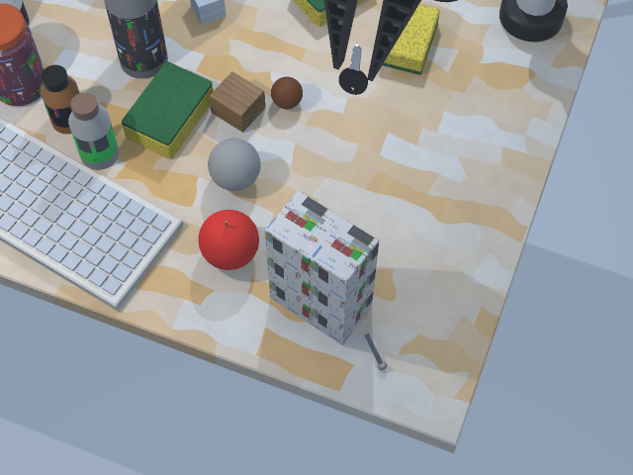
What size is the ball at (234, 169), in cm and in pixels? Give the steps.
Physical span ≈ 6.0 cm
Edges: (234, 139), (234, 190)
Span in pixels = 190 - 139 = 51 px
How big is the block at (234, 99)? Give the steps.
Physical span ≈ 6.0 cm
Edges: (217, 88), (258, 115)
Span in pixels = √((258 - 217)² + (115 - 88)²) = 49 px
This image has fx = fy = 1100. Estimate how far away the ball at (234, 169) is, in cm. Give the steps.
Distance = focal length × physical span / span in pixels = 1100 × 6.0 / 51 = 129.4 cm
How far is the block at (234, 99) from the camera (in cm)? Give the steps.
Distance = focal length × physical span / span in pixels = 1100 × 6.0 / 49 = 134.7 cm
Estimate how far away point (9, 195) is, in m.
1.293
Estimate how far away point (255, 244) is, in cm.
123.7
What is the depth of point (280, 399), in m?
1.884
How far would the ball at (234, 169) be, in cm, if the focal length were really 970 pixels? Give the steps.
Distance = focal length × physical span / span in pixels = 970 × 6.0 / 51 = 114.1 cm
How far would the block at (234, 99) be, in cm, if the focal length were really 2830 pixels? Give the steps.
Distance = focal length × physical span / span in pixels = 2830 × 6.0 / 49 = 346.5 cm
